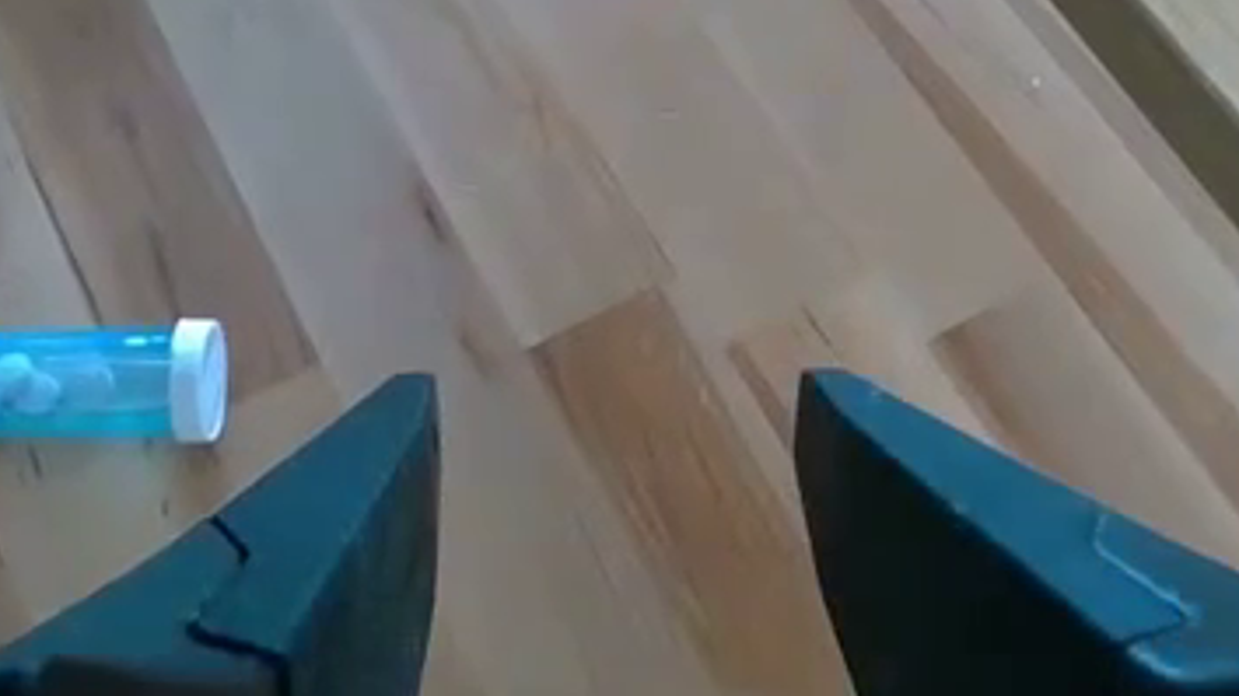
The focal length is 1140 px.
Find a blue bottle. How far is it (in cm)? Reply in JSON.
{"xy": [36, 382], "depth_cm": 24.3}
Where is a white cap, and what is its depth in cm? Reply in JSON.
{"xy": [201, 341], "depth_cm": 24.4}
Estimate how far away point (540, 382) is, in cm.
26.9
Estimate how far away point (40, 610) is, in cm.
23.8
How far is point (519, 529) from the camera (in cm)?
25.3
